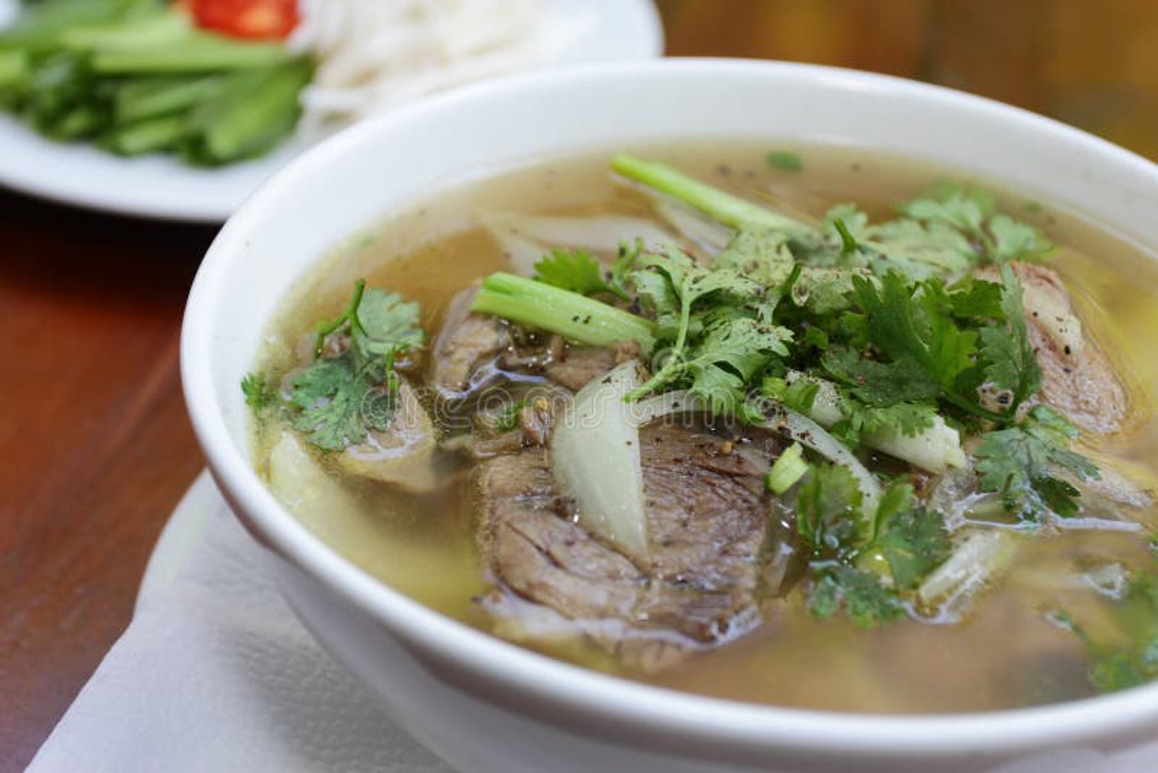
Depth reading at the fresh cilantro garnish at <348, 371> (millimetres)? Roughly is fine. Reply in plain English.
I'd estimate 327 mm.
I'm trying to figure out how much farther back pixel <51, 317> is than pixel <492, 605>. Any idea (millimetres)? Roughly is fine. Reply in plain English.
by 155 mm
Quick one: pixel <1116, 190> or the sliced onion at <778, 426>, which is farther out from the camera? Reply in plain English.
I'd go with pixel <1116, 190>.
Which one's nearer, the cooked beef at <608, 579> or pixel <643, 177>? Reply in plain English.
The cooked beef at <608, 579> is closest.
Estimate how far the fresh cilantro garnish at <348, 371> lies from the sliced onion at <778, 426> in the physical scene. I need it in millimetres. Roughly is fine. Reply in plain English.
About 82 mm apart.
